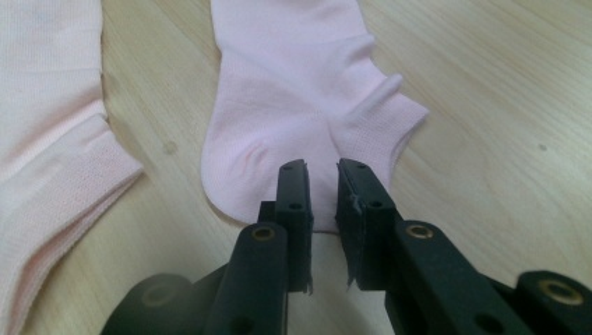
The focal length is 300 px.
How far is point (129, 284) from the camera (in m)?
0.099
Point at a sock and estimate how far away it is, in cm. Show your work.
Position in the image: (312, 106)
Edges: (215, 107), (420, 121)
Span in the image = √((420 − 215)² + (121 − 107)²) = 205 px
True span ≈ 8.7 cm
Distance = focal length × true span / span in the image = 300 × 8.7 / 205 = 12.7 cm
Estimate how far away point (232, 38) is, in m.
0.155
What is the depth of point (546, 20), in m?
0.180
